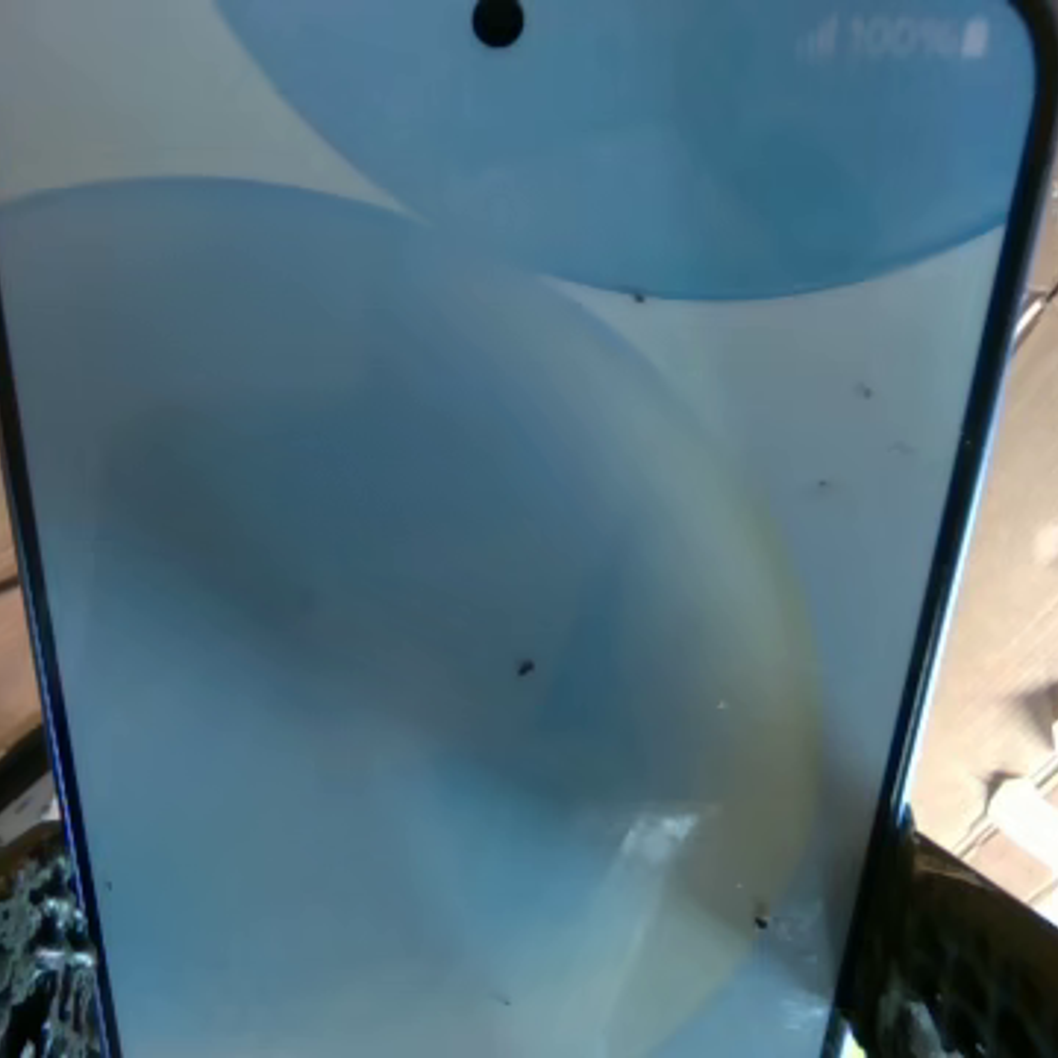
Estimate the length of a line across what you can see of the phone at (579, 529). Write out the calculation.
Physical size ≈ 7.3 cm
Endpoints: (16, 529), (965, 529)
Apparent size = 965 - 16 = 949 px
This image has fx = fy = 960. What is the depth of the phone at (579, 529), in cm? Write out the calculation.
Distance = focal length * physical size / apparent size = 960 * 7.3 / 949 = 7.4 cm
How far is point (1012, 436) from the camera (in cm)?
83.8
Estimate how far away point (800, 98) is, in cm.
6.2
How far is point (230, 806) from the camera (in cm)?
8.3
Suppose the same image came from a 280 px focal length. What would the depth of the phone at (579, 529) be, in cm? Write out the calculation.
Distance = focal length * physical size / apparent size = 280 * 7.3 / 949 = 2.2 cm
